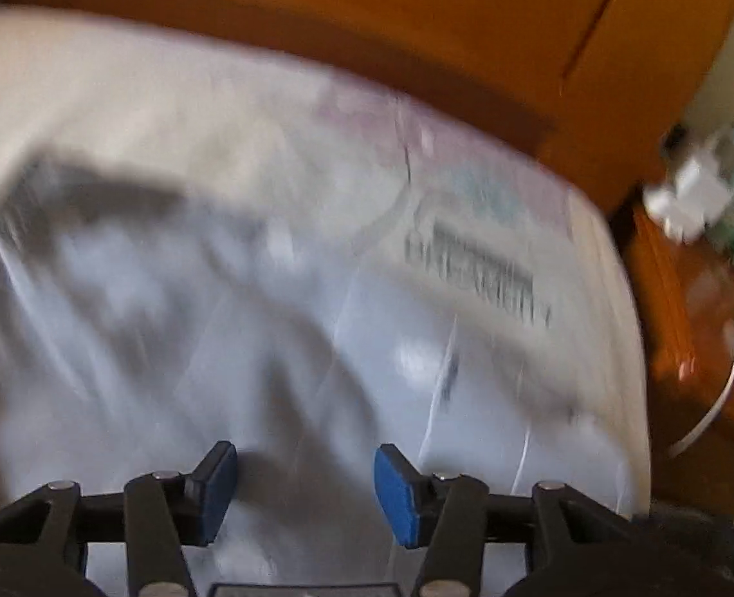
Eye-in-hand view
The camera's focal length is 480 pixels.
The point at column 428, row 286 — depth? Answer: About 10.4 in.
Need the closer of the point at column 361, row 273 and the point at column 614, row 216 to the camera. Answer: The point at column 361, row 273.
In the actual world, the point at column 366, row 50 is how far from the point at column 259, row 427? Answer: About 13.7 in.
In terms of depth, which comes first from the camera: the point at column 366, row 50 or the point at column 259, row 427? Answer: The point at column 259, row 427.
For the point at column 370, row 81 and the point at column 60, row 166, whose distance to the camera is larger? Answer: The point at column 370, row 81.
